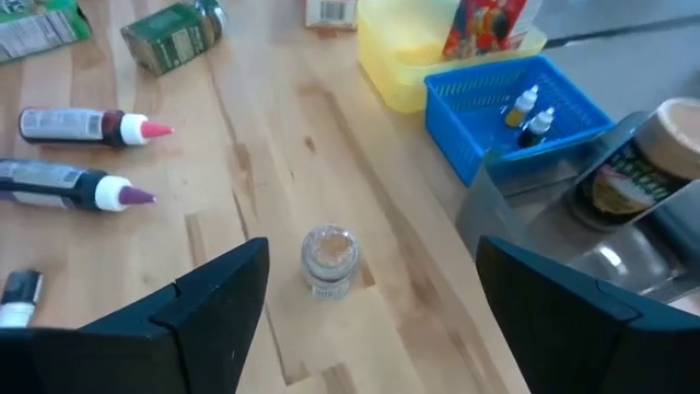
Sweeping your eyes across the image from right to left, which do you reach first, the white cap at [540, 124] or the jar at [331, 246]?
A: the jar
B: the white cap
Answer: B: the white cap
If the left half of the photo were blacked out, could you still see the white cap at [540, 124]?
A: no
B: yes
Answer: B: yes
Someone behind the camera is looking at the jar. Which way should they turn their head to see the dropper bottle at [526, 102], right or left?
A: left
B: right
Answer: B: right
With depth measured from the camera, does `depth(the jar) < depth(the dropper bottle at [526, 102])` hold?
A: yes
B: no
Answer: A: yes
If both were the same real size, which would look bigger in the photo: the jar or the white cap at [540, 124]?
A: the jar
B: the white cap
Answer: A: the jar
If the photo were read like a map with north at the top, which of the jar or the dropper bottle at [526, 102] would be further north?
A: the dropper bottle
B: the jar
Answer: A: the dropper bottle
